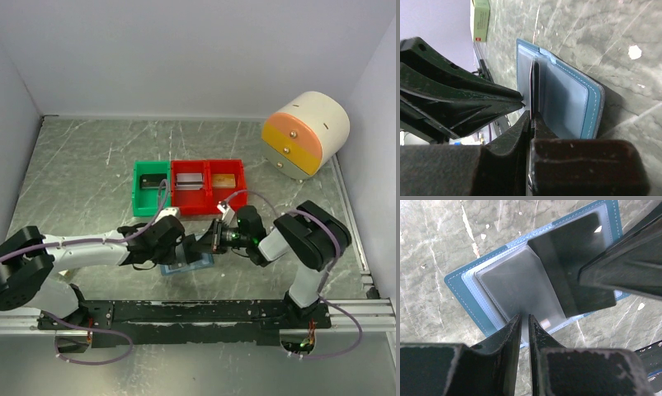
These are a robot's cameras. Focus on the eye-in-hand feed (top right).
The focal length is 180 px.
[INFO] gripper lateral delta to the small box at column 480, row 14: left: 4.9 in
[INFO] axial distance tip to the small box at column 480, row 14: 11.3 in
